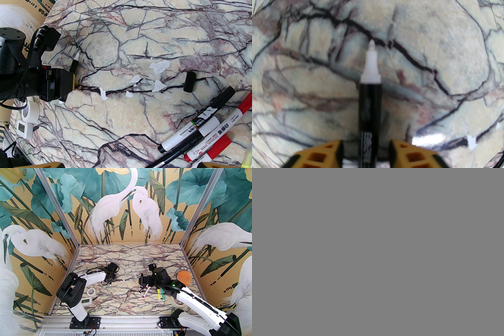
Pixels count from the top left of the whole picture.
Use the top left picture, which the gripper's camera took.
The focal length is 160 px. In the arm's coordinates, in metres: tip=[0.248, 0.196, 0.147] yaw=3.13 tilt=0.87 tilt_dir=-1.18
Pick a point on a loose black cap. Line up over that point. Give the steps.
Loose black cap: pixel (189, 81)
Where the gripper would land: (174, 145)
Offset right in the picture ≈ 0.028 m
Offset up in the picture ≈ 0.094 m
Picture right, in the arm's axes = (cos(yaw), sin(yaw)) = (cos(3.13), sin(3.13)) = (-1.000, 0.012)
Picture up, in the arm's axes = (-sin(yaw), cos(yaw)) = (-0.012, -1.000)
Move = offset right × picture right + offset up × picture up = 0.028 × (-1.000, 0.012) + 0.094 × (-0.012, -1.000) = (-0.029, -0.094) m
Target = tip + move = (0.248, 0.196) + (-0.029, -0.094) = (0.219, 0.102) m
Distance to move = √((-0.029)² + (-0.094)²) = 0.098 m
Lined up before the move (within 0.02 m)? 0.098 ≥ 0.02, so no
